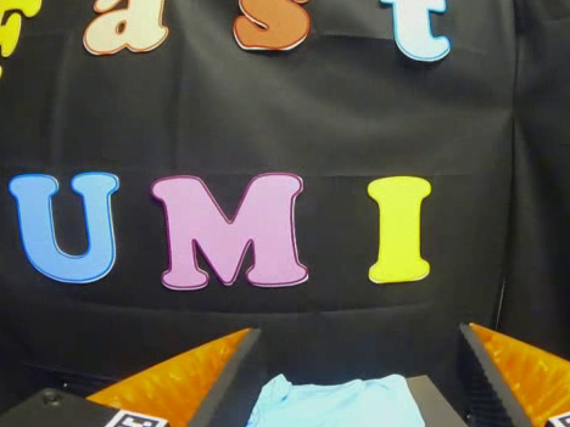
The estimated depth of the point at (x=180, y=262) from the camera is 93.1 cm.
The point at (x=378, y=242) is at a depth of 96.1 cm.
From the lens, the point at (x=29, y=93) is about 87.9 cm away.
